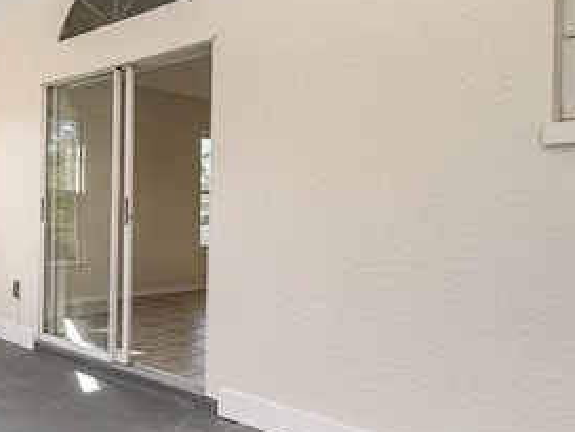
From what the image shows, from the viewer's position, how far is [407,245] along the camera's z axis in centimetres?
270

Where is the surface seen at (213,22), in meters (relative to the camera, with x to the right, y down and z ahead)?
(-0.46, -1.16, 3.28)

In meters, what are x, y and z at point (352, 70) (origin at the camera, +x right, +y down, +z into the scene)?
(0.29, -0.71, 2.84)

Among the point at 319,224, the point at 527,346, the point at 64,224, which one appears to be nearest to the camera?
the point at 527,346

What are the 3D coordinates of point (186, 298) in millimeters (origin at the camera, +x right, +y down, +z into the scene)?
(-1347, 1056, 7075)

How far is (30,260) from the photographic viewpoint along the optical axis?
4431 millimetres

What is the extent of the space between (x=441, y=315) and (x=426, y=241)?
0.32 meters

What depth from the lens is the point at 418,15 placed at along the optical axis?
267cm

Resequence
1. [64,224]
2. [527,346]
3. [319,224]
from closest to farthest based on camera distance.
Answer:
[527,346] < [319,224] < [64,224]

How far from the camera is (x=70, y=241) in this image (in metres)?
4.26

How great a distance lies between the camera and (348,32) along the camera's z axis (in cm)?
284

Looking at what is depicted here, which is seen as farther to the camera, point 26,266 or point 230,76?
point 26,266

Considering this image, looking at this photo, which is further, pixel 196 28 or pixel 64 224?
pixel 64 224

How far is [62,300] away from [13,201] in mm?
1048

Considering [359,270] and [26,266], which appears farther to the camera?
[26,266]

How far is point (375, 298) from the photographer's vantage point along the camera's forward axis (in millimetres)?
2768

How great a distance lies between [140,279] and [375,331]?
490cm

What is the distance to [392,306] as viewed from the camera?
2.73m

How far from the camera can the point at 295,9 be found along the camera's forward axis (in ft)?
9.82

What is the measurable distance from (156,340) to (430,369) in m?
2.73

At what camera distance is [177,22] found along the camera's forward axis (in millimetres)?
3441

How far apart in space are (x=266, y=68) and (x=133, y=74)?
1.29 m

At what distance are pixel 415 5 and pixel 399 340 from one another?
1520mm
